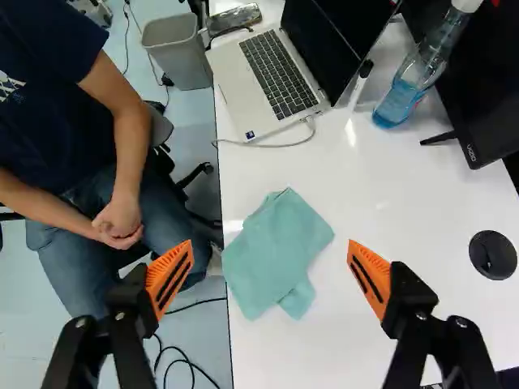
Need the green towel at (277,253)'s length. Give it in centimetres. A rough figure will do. 23 cm
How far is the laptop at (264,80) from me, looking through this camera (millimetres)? 484 mm
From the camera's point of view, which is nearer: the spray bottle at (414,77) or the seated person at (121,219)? The spray bottle
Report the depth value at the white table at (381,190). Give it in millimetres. 400 mm
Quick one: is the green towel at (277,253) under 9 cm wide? No
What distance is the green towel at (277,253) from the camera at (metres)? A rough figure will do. 0.36 m
